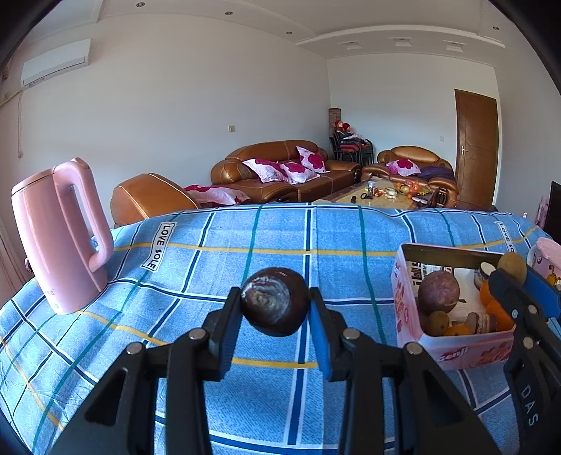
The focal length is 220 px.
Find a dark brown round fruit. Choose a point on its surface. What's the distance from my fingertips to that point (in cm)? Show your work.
Where the fingertips would meet: at (273, 295), depth ≈ 13.1 cm
Dark brown round fruit: at (275, 296), depth ≈ 10.3 cm
Forward = object depth - fingertip depth = 10.3 - 13.1 = -2.8 cm
Right of the fingertips ≈ 0.1 cm
Down from the fingertips ≈ -0.7 cm
Total distance = sqrt(forward^2 + right^2 + down^2) = sqrt((-2.8)^2 + 0.1^2 + (-0.7)^2) = 2.9 cm
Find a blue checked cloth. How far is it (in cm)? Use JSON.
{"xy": [271, 403], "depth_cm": 12.5}
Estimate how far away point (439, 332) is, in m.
0.141
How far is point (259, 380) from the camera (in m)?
0.148
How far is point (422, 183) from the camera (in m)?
2.359
